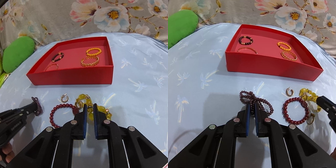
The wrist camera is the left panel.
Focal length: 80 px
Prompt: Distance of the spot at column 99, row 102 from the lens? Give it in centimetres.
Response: 15.2 cm.

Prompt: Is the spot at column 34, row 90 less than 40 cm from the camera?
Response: Yes.

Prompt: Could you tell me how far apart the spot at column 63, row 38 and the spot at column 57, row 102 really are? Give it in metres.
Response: 0.523 m.

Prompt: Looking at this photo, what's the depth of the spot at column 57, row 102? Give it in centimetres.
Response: 17.2 cm.

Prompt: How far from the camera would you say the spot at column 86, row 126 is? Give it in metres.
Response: 0.125 m.

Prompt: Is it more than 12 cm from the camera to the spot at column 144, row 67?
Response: Yes.

